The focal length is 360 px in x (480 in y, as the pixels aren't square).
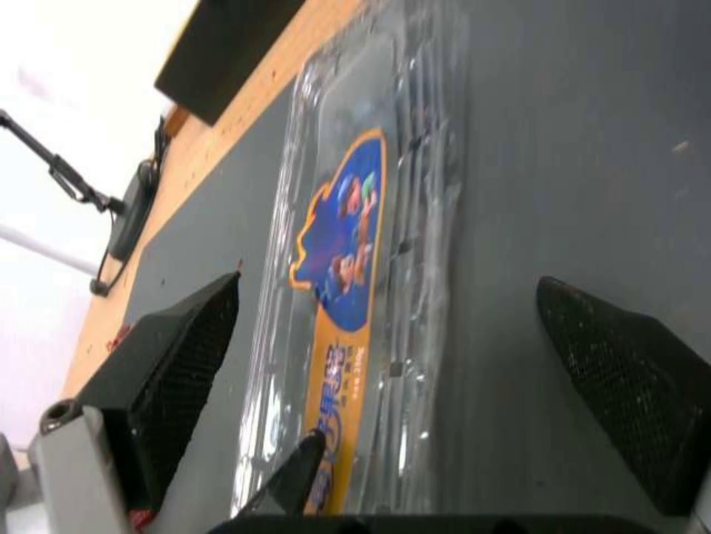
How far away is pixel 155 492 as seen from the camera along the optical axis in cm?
7.4

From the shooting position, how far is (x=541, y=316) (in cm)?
12.0

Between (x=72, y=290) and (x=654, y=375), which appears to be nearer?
(x=654, y=375)

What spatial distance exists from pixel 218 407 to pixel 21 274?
1126mm

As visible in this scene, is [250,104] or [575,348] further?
[250,104]

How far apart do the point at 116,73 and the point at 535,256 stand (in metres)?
0.725

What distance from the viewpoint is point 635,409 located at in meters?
0.079

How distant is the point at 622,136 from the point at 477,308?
67mm

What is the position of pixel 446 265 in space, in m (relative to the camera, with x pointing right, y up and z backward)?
(0.039, 0.003, -0.157)

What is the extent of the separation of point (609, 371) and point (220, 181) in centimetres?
39.6

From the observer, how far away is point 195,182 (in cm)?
47.6

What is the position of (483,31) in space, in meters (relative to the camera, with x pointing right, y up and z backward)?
(0.065, 0.093, -0.183)

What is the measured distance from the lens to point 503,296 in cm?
13.6

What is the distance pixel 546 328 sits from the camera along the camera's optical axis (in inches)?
4.64

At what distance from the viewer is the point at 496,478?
12.0 centimetres

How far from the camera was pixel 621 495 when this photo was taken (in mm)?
97

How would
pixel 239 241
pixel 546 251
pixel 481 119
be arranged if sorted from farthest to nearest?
1. pixel 239 241
2. pixel 481 119
3. pixel 546 251

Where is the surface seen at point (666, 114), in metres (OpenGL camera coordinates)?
(0.100, 0.039, -0.115)

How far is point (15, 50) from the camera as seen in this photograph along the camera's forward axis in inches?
23.58

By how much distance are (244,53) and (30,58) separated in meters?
0.471

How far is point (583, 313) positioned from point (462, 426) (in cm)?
5.5

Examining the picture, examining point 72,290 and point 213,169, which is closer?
point 213,169

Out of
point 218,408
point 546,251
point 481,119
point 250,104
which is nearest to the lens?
point 546,251
